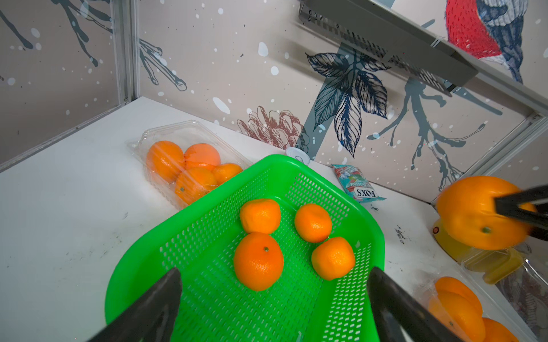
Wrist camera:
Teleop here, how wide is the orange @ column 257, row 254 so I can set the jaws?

About 2.9 inches.

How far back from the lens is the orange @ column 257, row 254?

About 10.8 inches.

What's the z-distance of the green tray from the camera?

About 11.9 inches.

